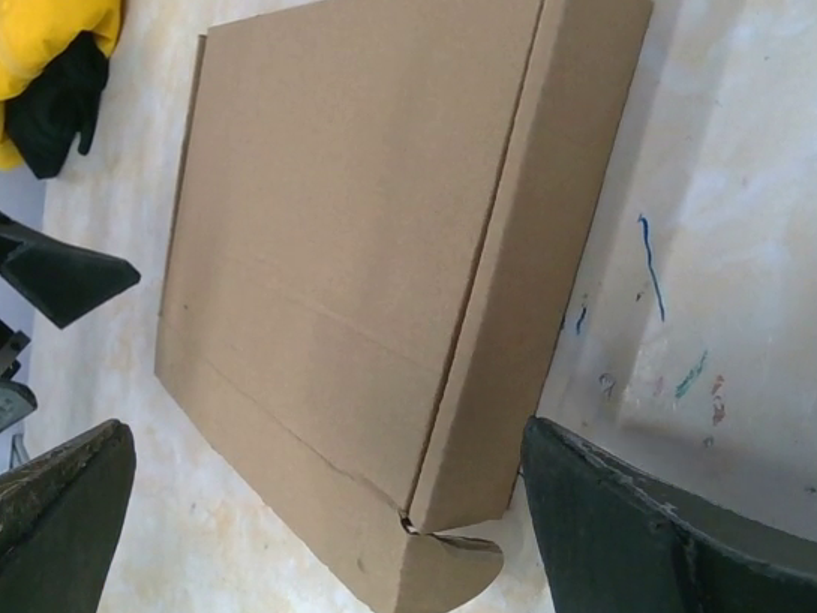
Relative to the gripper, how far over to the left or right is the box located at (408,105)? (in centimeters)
2.0 centimeters to the right
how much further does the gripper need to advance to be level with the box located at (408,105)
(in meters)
0.072 meters
